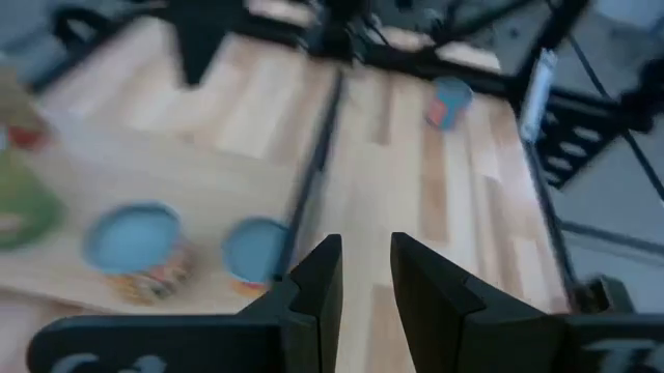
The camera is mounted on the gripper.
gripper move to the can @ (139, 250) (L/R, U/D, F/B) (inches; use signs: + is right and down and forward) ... [-6.1, +2.8, +4.7]
